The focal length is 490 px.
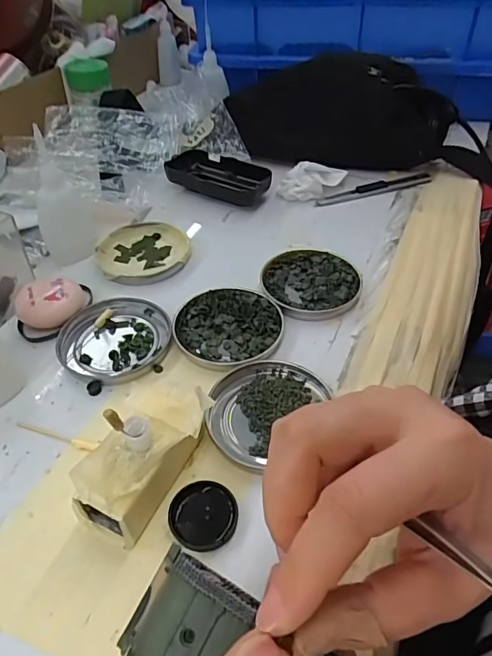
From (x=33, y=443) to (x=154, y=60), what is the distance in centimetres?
63.3

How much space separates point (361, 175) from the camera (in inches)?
20.82

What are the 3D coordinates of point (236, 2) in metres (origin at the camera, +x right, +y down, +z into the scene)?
(-0.010, -0.371, 0.554)

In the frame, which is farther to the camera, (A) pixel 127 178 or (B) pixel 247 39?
(B) pixel 247 39

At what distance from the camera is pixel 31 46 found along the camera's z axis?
0.564 metres

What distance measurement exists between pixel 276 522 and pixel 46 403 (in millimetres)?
213

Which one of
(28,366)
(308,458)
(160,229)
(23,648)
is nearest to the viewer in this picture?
(308,458)

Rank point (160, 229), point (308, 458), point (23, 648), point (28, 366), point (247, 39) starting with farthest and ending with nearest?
point (247, 39)
point (160, 229)
point (28, 366)
point (23, 648)
point (308, 458)

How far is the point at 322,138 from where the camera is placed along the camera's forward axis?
1.673 feet

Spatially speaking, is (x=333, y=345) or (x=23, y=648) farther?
(x=333, y=345)

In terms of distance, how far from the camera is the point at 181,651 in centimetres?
17.5

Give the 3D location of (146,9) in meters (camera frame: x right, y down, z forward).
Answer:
(-0.148, -0.470, 0.719)

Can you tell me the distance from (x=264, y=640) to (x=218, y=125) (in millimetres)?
522

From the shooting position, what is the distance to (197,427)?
259mm

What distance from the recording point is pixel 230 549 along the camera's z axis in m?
0.248

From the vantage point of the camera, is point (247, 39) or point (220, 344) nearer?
point (220, 344)

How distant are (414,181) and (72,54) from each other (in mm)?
431

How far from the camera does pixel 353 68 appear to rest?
490 millimetres

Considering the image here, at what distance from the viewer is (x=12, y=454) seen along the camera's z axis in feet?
0.958

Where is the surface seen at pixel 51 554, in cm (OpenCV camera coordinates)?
(-10.0, 11.6, 24.9)

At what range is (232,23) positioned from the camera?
57.6cm

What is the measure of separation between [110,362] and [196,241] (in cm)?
16.7

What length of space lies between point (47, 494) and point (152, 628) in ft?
0.396
